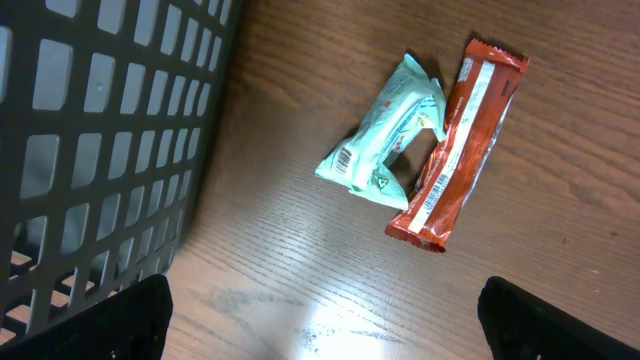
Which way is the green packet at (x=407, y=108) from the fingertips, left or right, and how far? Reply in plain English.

The left/right displacement of the green packet at (x=407, y=108) relative to the tool tip is 6.3 cm to the right.

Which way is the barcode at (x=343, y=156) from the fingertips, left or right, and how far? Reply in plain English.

The left/right displacement of the barcode at (x=343, y=156) relative to the tool tip is 1.7 cm to the right.

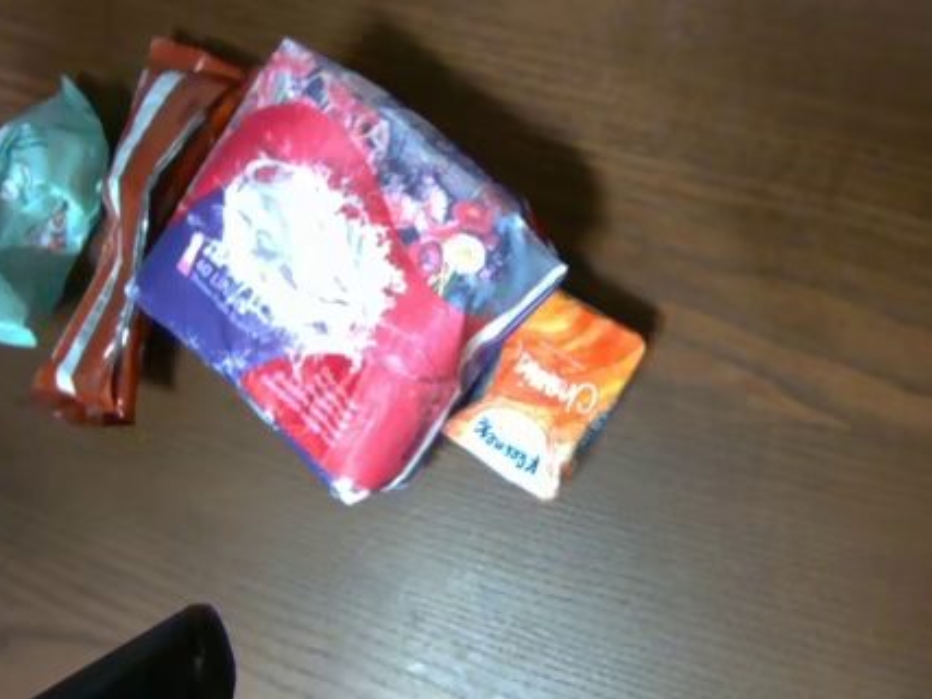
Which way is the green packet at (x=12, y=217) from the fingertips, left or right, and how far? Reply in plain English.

The left/right displacement of the green packet at (x=12, y=217) relative to the tool tip is 24.0 cm to the left.

